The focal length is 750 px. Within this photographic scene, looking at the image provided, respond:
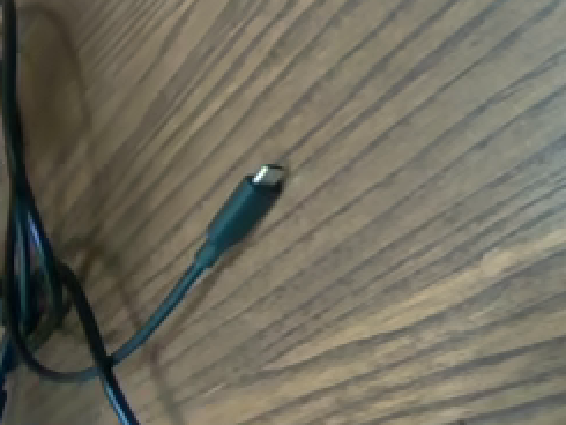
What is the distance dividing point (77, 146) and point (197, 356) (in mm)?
105

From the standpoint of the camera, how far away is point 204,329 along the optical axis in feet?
0.83

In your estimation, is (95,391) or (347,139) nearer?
(347,139)

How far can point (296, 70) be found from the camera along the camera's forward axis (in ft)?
0.72

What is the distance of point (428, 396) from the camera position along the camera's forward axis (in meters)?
0.19

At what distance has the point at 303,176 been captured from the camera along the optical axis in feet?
0.72

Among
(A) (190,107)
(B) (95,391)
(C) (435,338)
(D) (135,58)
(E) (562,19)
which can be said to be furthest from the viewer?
(B) (95,391)

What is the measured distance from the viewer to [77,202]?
1.016ft

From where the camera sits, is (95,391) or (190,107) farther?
(95,391)

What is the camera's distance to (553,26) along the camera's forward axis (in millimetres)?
161

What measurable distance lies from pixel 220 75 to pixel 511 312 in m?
0.12

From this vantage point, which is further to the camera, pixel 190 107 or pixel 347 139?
pixel 190 107

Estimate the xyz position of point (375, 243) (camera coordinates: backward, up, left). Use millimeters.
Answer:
(-200, -8, -25)

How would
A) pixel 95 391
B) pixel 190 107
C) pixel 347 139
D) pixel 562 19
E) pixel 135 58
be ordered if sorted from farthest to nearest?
pixel 95 391, pixel 135 58, pixel 190 107, pixel 347 139, pixel 562 19

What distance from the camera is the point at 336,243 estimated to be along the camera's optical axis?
0.21m

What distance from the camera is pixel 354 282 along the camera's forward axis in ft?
0.67

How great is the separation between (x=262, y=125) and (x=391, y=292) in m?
0.07

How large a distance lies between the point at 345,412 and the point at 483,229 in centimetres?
6.8

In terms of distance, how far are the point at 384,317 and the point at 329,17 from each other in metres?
0.09

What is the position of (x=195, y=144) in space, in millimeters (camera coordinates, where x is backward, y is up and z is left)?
(-256, 23, 28)

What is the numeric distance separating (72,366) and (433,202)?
18.6 cm

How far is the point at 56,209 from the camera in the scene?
322 millimetres

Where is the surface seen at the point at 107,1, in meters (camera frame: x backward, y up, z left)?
(-0.294, 0.079, 0.064)
